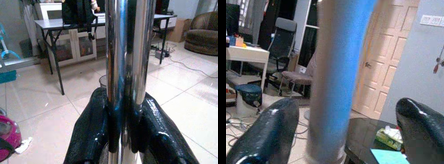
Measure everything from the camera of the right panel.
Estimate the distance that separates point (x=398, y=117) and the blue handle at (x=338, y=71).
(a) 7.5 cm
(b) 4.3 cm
(b) 4.3 cm
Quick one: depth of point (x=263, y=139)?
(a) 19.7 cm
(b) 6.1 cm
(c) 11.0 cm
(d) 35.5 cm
(b) 6.1 cm
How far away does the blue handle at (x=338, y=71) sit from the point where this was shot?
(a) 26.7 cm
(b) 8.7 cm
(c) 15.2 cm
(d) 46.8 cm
(b) 8.7 cm
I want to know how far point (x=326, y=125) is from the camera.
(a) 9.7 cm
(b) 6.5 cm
(a) 9.7 cm
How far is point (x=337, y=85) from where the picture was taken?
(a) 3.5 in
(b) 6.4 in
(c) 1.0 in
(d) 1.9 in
(a) 3.5 in
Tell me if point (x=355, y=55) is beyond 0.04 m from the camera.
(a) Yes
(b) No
(a) Yes
